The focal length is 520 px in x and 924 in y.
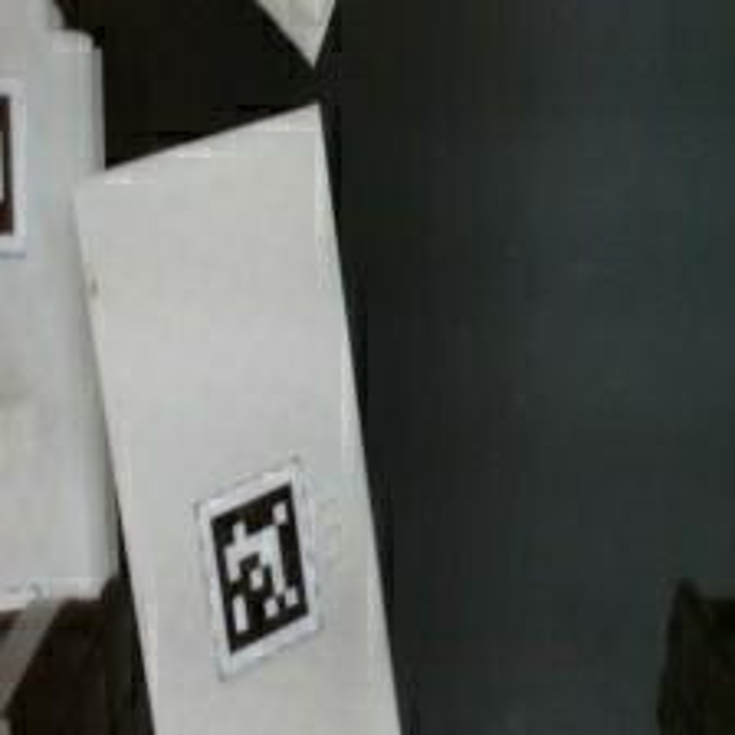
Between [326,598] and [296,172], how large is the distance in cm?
6.1

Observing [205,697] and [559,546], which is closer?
[205,697]

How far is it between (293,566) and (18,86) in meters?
0.100

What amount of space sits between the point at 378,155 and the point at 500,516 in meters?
0.078

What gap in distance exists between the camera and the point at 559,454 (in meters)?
0.176

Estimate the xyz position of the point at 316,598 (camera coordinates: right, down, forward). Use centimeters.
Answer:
(-1.4, 3.4, 13.2)

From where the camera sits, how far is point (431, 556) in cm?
16.8

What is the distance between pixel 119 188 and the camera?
0.122m

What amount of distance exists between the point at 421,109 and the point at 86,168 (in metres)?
0.096

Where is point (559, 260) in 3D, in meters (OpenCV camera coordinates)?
(0.062, -0.019, 0.174)

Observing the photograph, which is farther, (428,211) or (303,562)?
(428,211)

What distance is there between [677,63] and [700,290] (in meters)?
0.045

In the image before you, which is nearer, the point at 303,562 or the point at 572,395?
the point at 303,562

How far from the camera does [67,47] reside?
0.138m

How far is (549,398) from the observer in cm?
17.5

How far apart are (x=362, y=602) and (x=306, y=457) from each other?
2.6 cm

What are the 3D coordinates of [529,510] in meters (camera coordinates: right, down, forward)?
(0.053, 0.028, 0.174)

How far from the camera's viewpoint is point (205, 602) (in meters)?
0.126

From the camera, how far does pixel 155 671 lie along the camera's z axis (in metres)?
0.125

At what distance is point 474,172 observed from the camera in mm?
167

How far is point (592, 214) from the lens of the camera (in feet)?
0.576
